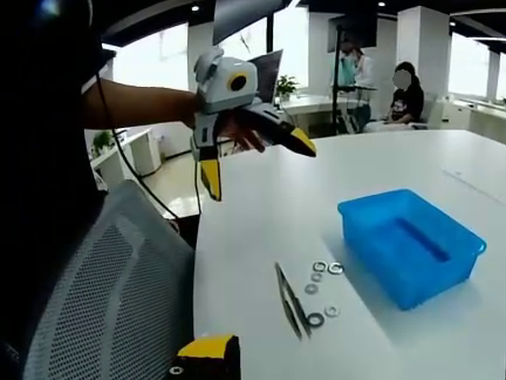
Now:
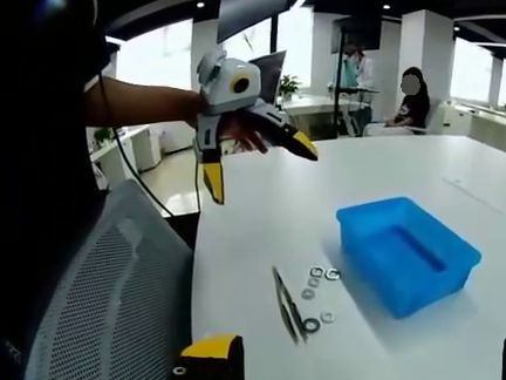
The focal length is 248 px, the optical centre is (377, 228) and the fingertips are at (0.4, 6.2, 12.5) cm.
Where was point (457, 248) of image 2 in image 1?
[461, 238]
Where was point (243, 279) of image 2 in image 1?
[244, 276]
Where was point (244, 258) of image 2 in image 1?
[244, 255]
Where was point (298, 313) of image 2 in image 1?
[301, 308]
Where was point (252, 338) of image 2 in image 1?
[251, 336]
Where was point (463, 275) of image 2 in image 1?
[468, 265]
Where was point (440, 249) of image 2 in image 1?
[445, 239]
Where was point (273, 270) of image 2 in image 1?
[275, 266]
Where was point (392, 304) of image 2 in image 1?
[397, 296]
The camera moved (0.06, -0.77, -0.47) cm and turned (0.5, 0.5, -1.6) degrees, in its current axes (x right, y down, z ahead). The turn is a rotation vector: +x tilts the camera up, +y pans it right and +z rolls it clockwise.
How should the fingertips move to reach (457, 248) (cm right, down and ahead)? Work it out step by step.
In image 1: (461, 238)
Lens distortion: small
Corrected for the turn = (461, 238) rotated by (-0.5, -0.5, 1.6) degrees = (458, 242)
Parallax in y = 242 - 248 = -6 px, too small to triangulate
Depth by eye ~ 30.5 cm
Right of the camera ~ 10.2 cm
Down from the camera ~ 2.5 cm
Offset = (right, down, depth) - fingertips = (10.2, 2.5, 30.5) - (0.4, 6.2, 12.5) = (9.8, -3.7, 18.0) cm
Between the fingers? no
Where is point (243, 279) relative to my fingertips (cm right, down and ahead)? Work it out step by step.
In image 1: (244, 276)
Lens distortion: too large to triangulate
Depth by eye ~ 28.0 cm
Right of the camera ~ -17.3 cm
Down from the camera ~ 6.5 cm
Offset = (right, down, depth) - fingertips = (-17.3, 6.5, 28.0) - (0.4, 6.2, 12.5) = (-17.7, 0.3, 15.5) cm
Between the fingers? no
